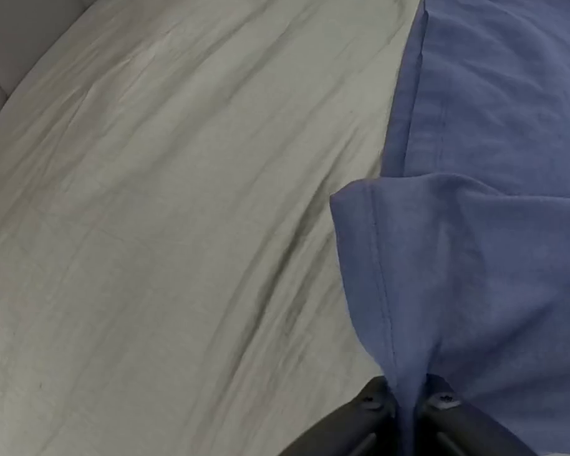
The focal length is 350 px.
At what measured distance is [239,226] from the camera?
0.176 m

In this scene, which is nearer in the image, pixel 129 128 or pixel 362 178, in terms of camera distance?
pixel 362 178

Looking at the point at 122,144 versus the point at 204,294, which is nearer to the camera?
the point at 204,294

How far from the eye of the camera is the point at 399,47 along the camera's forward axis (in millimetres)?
212

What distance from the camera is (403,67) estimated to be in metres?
0.201

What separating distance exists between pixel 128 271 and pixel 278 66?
155 millimetres

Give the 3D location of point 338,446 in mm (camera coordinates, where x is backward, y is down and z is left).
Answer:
(-71, 50, -9)

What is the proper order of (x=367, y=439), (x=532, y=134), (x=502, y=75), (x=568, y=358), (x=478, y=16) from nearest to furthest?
(x=367, y=439) < (x=568, y=358) < (x=532, y=134) < (x=502, y=75) < (x=478, y=16)

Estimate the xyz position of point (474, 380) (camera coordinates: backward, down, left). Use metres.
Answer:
(-0.122, 0.064, -0.074)

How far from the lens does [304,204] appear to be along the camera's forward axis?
17.2 centimetres

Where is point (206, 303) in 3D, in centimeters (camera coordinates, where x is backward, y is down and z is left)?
(-16.2, 3.4, 3.7)

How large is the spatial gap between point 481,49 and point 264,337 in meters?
0.222

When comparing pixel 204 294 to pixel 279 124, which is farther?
pixel 279 124

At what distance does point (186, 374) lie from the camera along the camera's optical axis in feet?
0.491

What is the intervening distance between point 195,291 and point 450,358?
0.118m

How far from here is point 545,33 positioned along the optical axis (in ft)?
0.622

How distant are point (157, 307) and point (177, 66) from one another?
0.594 ft

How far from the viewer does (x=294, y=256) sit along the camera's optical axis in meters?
0.161

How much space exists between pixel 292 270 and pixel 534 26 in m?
0.253

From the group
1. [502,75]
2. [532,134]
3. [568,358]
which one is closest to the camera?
[568,358]

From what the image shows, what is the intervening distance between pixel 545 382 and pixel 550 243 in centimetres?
6.5

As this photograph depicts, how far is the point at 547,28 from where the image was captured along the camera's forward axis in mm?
192

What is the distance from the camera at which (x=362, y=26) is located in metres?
0.230
